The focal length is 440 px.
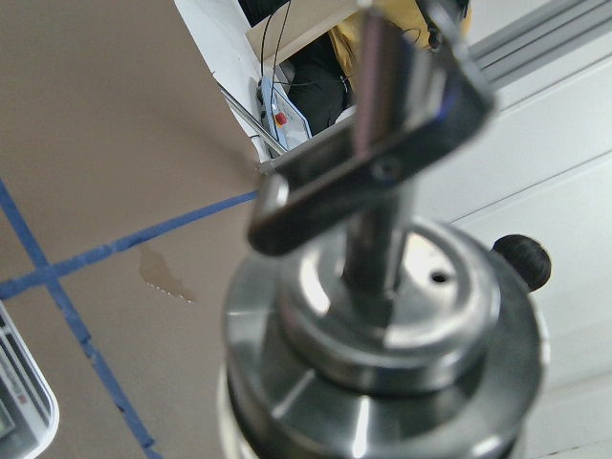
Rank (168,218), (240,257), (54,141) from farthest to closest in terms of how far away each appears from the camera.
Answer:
(240,257) → (168,218) → (54,141)

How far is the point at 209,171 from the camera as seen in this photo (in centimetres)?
51.6

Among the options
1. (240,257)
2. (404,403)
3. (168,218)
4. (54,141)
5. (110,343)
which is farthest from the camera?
(240,257)

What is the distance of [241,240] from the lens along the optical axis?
20.06 inches

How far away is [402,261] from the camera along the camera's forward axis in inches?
4.97

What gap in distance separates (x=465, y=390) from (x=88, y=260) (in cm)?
28.0

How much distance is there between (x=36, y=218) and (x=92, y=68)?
0.188 metres

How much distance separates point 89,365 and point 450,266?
0.803 ft

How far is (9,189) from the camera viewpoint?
0.285 metres

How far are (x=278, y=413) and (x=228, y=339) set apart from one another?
0.028 m

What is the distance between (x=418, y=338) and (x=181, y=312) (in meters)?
0.292

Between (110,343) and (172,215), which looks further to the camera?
(172,215)

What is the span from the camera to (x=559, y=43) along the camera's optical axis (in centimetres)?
46.7

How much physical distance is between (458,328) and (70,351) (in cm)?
24.8

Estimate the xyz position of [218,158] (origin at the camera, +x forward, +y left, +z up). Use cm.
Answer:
(54.8, 11.0, 8.7)

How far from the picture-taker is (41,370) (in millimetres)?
253

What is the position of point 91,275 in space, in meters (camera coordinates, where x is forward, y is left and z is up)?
(0.310, 0.151, -0.034)

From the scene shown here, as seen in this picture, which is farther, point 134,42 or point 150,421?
point 134,42

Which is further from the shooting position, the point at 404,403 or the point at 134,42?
the point at 134,42

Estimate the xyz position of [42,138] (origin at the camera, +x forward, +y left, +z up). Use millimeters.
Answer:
(326, 195, 66)

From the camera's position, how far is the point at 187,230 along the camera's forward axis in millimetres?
429

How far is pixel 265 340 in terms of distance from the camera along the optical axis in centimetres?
12.8

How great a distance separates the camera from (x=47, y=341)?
263 mm
